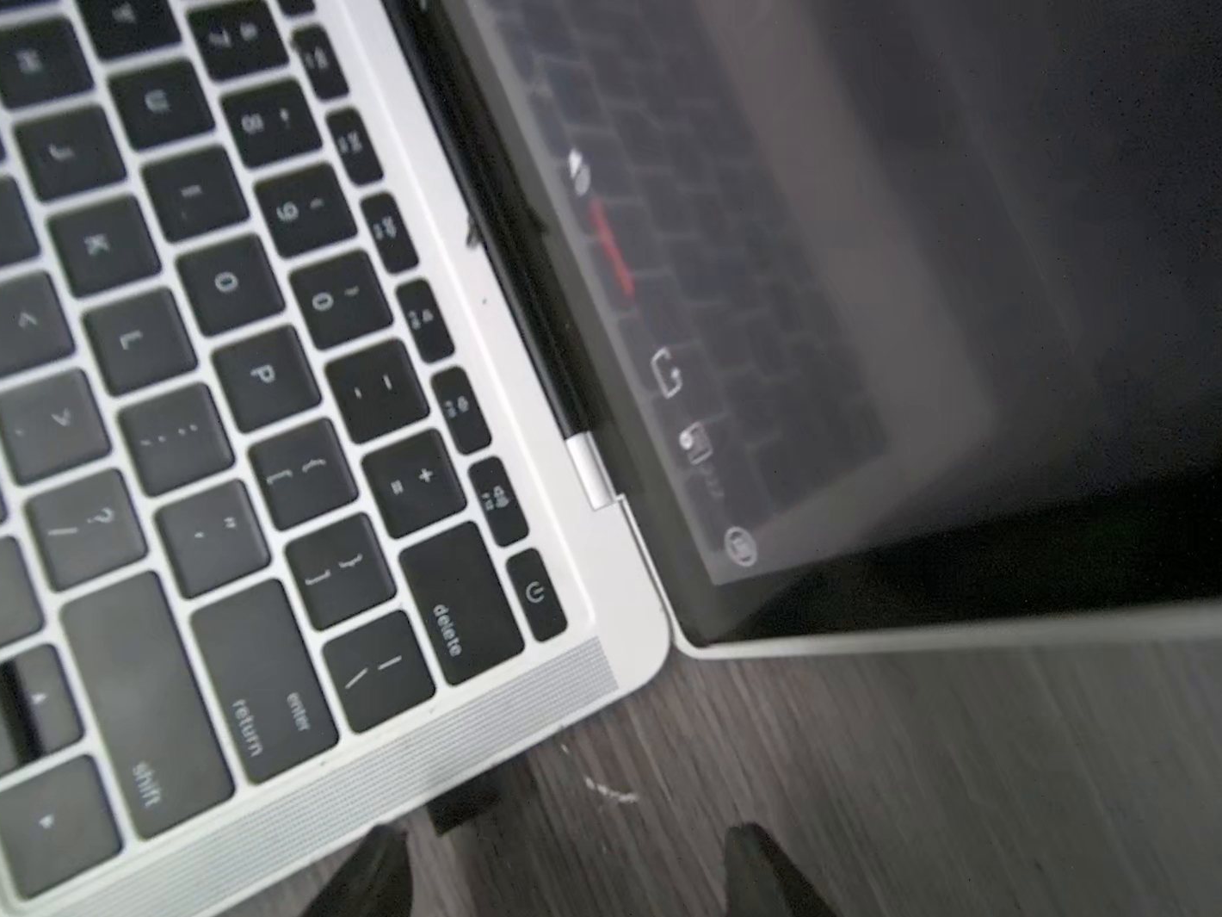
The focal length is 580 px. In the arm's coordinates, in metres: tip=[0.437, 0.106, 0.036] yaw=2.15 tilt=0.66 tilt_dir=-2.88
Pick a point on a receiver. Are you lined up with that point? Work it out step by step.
Receiver: pixel (480, 794)
Where the gripper would land, going straight down: (554, 808)
Gap right in the image ≈ -0.015 m
Gap up in the image ≈ 0.004 m
Image right, in the arm's axes = (cos(yaw), sin(yaw)) = (cos(2.15), sin(2.15)) = (-0.547, 0.837)
Image up, in the arm's axes = (-sin(yaw), cos(yaw)) = (-0.837, -0.547)
Move = gap right · image right + gap up · image up = -0.015 · (-0.547, 0.837) + 0.004 · (-0.837, -0.547) = (0.005, -0.015) m
New position = tip + move = (0.437, 0.106) + (0.005, -0.015) = (0.442, 0.091) m
Distance to move = √(0.005² + (-0.015)²) = 0.016 m
Lined up (within 0.02 m)? 0.016 < 0.02, so yes
